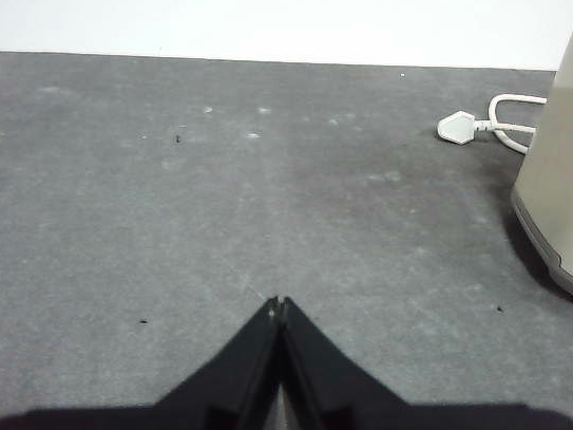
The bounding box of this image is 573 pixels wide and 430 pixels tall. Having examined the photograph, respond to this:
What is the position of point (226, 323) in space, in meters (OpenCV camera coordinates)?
(-0.034, 0.062, 0.272)

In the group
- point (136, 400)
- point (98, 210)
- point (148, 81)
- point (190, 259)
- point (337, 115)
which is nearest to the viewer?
point (136, 400)

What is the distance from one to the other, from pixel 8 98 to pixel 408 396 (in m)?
0.506

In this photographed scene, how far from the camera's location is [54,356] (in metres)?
0.245

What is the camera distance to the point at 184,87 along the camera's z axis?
1.918 ft

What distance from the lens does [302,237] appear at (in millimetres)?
347

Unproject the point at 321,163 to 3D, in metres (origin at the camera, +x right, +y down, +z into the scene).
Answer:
(0.032, -0.048, 0.446)

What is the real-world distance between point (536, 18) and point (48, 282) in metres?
0.746

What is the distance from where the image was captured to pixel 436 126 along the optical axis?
538 mm

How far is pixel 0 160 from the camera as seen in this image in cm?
40.7

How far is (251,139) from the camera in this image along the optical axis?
477mm

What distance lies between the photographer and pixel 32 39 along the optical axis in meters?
0.660

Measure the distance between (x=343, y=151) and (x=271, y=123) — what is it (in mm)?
92

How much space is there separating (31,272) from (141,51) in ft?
1.558

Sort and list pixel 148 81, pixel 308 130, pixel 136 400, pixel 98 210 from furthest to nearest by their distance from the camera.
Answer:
1. pixel 148 81
2. pixel 308 130
3. pixel 98 210
4. pixel 136 400

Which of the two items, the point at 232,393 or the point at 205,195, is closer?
the point at 232,393

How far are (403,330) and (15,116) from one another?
16.89 inches

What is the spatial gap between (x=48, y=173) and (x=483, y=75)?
60.2 cm

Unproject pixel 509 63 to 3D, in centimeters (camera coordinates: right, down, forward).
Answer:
(34.5, -23.4, 75.3)

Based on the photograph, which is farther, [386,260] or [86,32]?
[86,32]

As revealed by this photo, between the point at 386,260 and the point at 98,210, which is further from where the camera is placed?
the point at 98,210

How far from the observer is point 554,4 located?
0.709 meters

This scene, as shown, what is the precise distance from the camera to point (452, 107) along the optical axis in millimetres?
594
